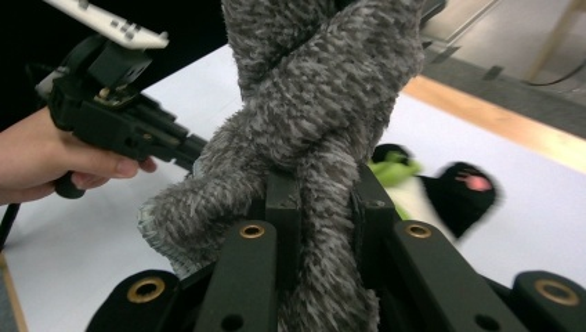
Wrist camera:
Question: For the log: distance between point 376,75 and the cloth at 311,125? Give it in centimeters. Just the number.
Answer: 2.3

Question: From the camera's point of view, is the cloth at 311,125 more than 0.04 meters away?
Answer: Yes.

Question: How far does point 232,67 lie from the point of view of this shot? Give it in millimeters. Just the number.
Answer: 516

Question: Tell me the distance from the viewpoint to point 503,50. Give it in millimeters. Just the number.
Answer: 1543

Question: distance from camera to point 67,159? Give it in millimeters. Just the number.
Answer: 240

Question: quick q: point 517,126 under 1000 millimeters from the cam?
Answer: Yes.

